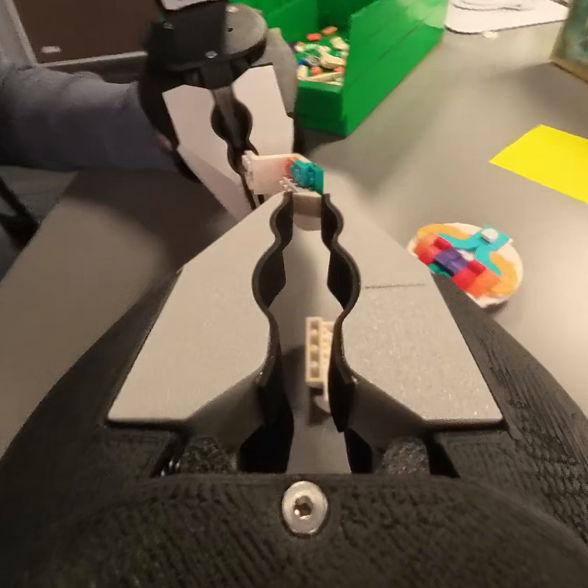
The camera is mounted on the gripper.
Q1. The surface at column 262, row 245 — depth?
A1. That's 10 centimetres.

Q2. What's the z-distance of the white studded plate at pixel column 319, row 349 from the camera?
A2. About 20 centimetres from the camera.

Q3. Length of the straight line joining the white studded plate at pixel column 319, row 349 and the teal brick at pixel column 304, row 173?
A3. Somewhere around 9 centimetres.

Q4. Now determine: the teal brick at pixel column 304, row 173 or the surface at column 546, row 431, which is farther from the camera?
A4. the teal brick at pixel column 304, row 173

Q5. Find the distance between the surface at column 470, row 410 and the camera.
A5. 7 centimetres or so.

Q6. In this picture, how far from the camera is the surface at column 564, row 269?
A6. It's about 23 centimetres away.

